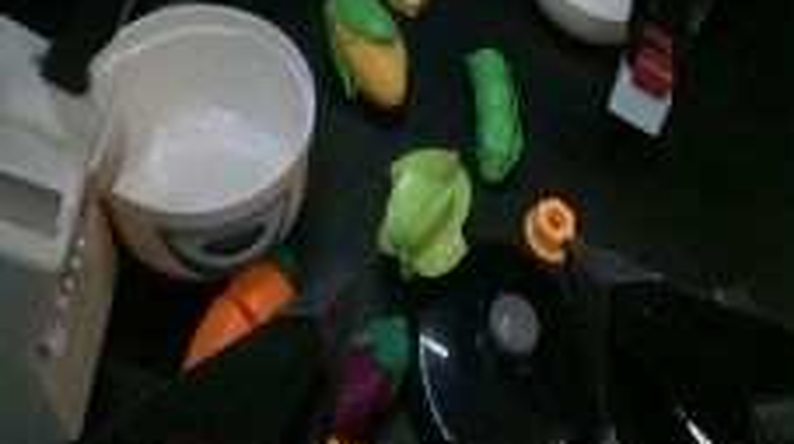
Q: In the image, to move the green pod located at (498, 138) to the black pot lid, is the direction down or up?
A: down
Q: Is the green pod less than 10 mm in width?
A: no
